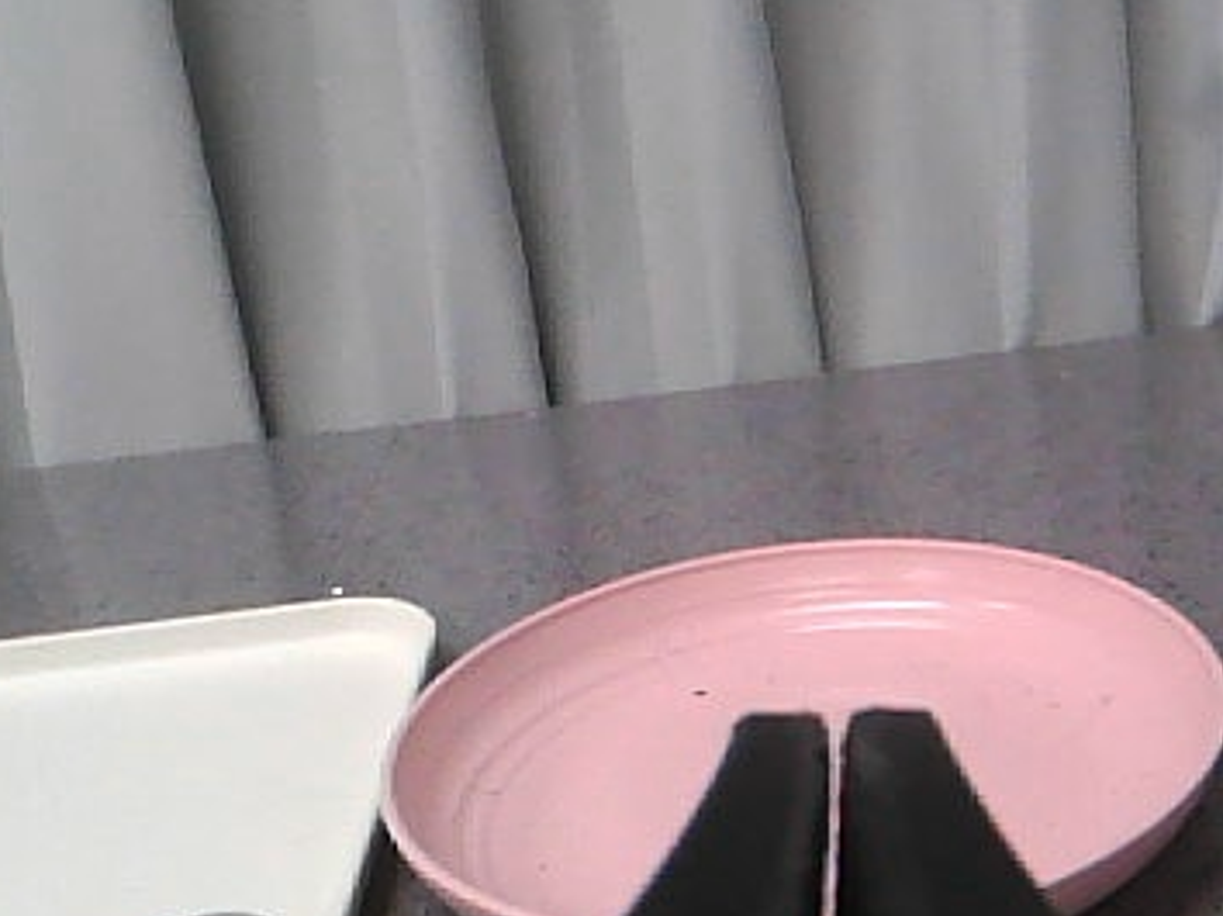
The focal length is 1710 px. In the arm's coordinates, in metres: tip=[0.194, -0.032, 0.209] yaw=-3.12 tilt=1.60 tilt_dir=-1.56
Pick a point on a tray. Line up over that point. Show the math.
Tray: pixel (53, 869)
Where the gripper would land: below the picture
Gap right in the picture ≈ -0.202 m
Gap up in the picture ≈ 0.254 m
Picture right, in the arm's axes = (cos(yaw), sin(yaw)) = (cos(-3.12), sin(-3.12)) = (-1.000, -0.022)
Picture up, in the arm's axes = (-sin(yaw), cos(yaw)) = (0.022, -1.000)
Move = gap right * picture right + gap up * picture up = -0.202 * (-1.000, -0.022) + 0.254 * (0.022, -1.000) = (0.208, -0.250) m
New position = tip + move = (0.194, -0.032) + (0.208, -0.250) = (0.402, -0.282) m
Distance to move = sqrt(0.208^2 + (-0.250)^2) = 0.325 m
Lined up before moving (within 0.02 m)? 0.325 >= 0.02, so no
